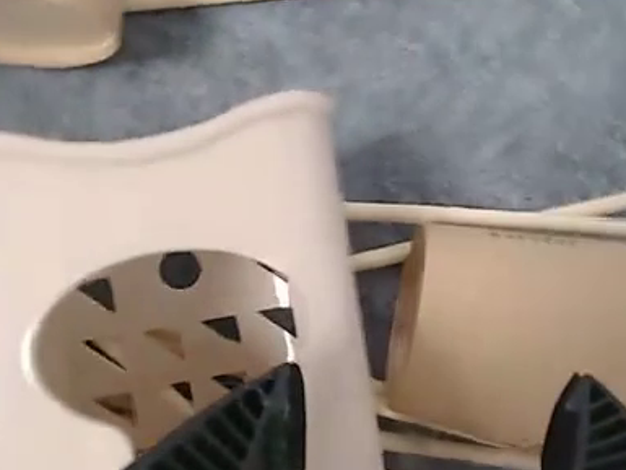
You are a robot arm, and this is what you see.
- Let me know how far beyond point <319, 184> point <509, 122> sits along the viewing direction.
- Close to 9.9 centimeters.
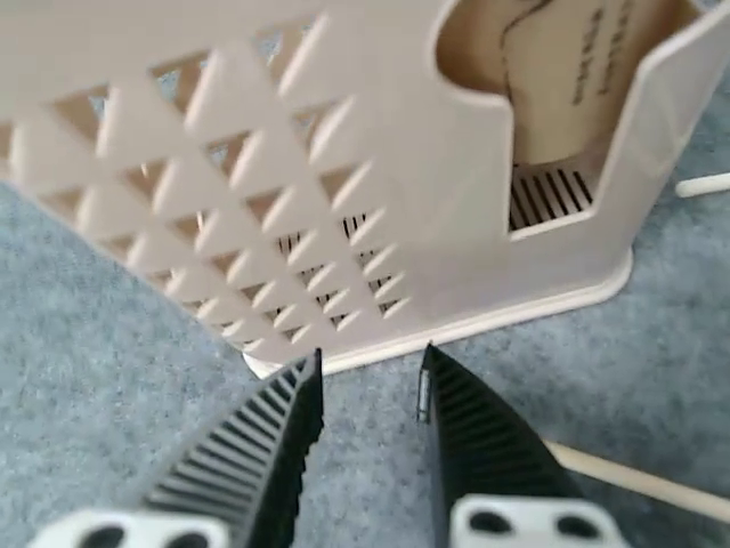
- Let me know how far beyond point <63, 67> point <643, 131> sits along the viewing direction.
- Close to 3.8 centimeters.
